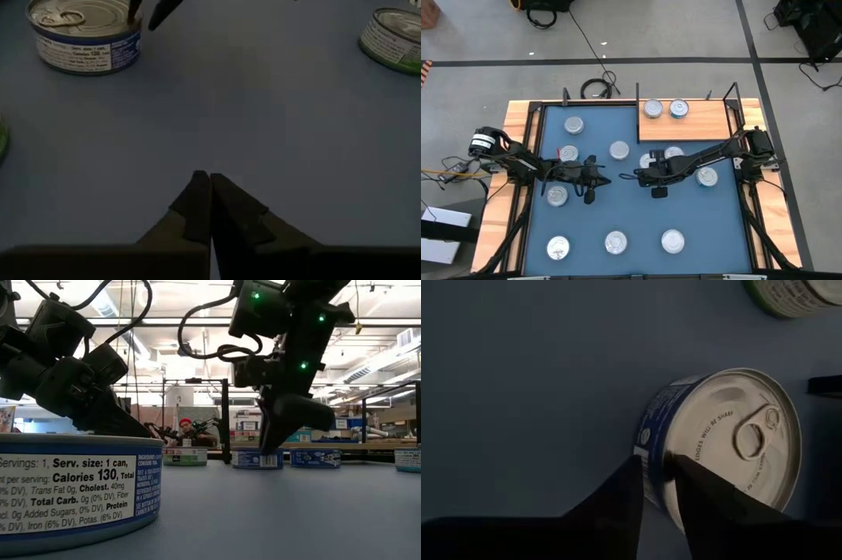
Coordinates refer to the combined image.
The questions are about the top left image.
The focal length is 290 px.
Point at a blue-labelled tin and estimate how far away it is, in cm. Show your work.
Pixel: (85, 29)
Edge pixels: (35, 31), (140, 31)
Apparent span = 140 - 35 = 105 px
True span ≈ 7.5 cm
Depth = focal length × true span / apparent span = 290 × 7.5 / 105 = 20.7 cm
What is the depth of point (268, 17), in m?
0.334
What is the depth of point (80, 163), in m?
0.166
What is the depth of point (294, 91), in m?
0.242
